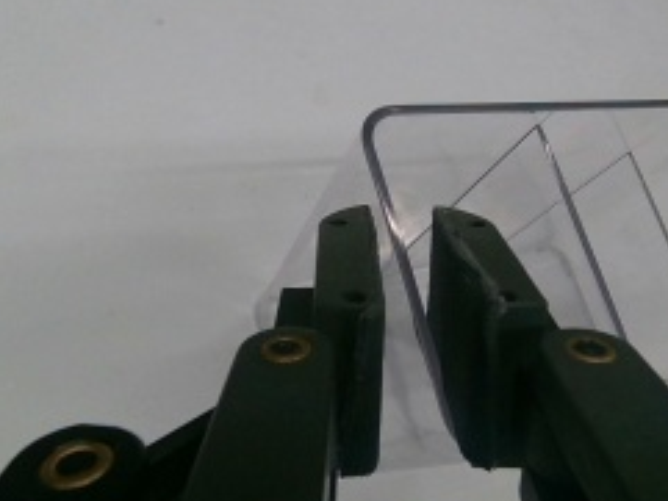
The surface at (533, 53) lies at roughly 27.4 centimetres from the camera.
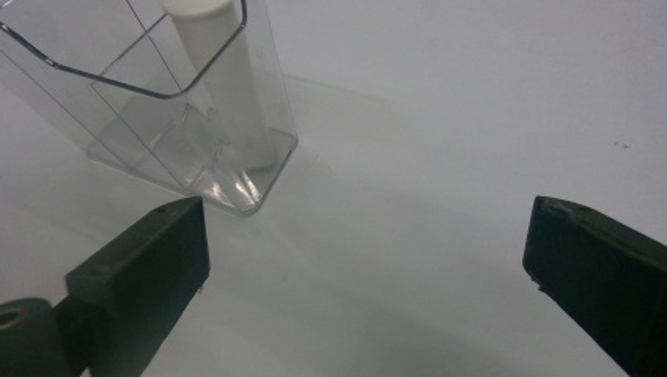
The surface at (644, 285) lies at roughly 6.1 centimetres from the camera.
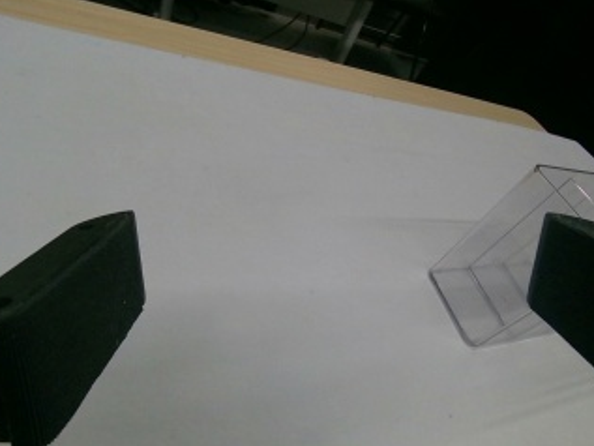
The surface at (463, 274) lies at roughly 26.3 centimetres from the camera.
